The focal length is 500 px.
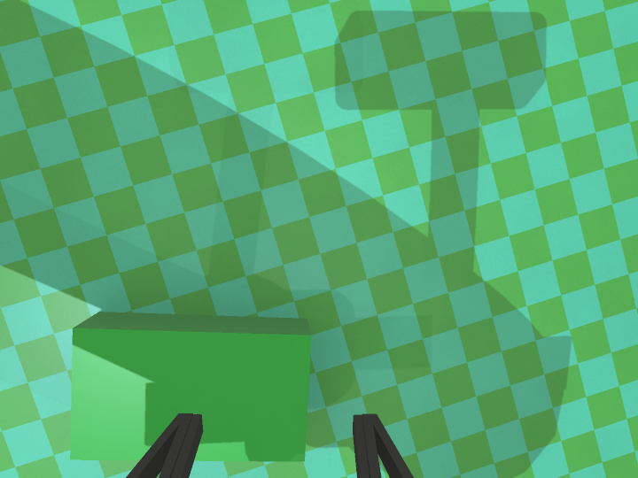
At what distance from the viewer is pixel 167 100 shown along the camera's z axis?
173 millimetres

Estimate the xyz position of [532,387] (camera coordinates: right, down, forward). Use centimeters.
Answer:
(8.2, 5.7, 19.3)

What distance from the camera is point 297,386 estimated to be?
161 millimetres

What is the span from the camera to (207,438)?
0.160 meters

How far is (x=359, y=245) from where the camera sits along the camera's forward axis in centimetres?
18.3

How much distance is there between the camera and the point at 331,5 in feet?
0.576

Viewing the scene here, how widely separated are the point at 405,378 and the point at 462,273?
45mm

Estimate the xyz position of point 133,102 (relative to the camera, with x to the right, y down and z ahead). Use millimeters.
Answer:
(-64, -47, 172)

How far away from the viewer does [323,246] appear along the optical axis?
0.597 feet

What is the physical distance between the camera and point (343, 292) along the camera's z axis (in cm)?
18.4

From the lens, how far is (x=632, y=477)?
199mm

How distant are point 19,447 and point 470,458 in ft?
0.545

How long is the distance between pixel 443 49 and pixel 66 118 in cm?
13.4

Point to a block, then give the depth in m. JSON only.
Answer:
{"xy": [190, 375], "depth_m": 0.158}

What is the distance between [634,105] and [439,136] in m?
0.076
